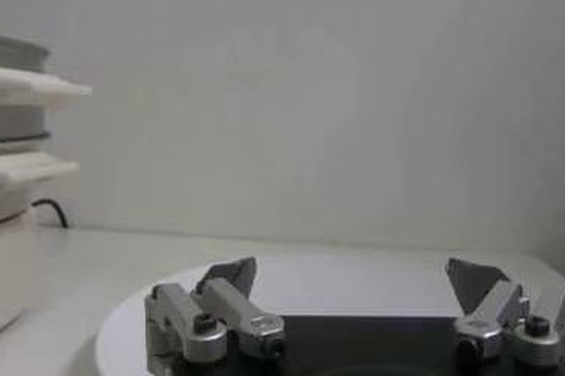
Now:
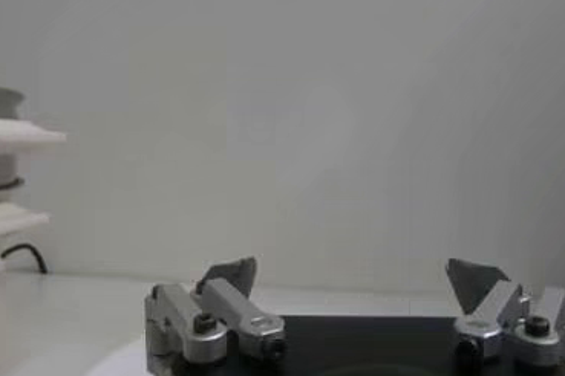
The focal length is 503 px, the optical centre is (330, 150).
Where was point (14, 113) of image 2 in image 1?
[42, 68]
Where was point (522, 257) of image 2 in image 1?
[521, 215]
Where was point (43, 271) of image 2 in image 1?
[65, 225]
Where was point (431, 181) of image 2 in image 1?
[434, 141]
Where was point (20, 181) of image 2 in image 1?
[47, 133]
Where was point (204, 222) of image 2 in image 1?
[215, 180]
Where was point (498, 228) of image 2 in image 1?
[498, 187]
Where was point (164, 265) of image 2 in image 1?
[178, 221]
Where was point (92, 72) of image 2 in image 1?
[105, 34]
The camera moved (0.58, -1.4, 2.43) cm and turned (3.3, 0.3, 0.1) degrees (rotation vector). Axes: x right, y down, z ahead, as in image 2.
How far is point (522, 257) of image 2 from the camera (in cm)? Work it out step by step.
Same point in image 1: (521, 215)
Lens distortion: small
With the camera's turn undone = (521, 215) rotated by (-3.3, -0.3, -0.1) degrees = (520, 244)
Disparity in y = 244 - 257 = -13 px
Pixels from centre = 244 - 150 = 94 px
Depth = (focal length * move down - pixels from centre * move ahead) / disparity = (503 * (-1.4) - 94 * 2.43) / (-13) = (-704.2 - 228.42) / (-13) = -932.62 / (-13) = 71.7 cm
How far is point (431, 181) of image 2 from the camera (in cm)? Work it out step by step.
Same point in image 1: (434, 141)
Lens distortion: small
With the camera's turn undone = (434, 141) rotated by (-3.3, -0.3, -0.1) degrees = (431, 170)
Disparity in y = 170 - 181 = -11 px
Pixels from centre = 170 - 150 = 20 px
Depth = (focal length * move down - pixels from centre * move ahead) / disparity = (503 * (-1.4) - 20 * 2.43) / (-11) = (-704.2 - 48.6) / (-11) = -752.8 / (-11) = 68.4 cm
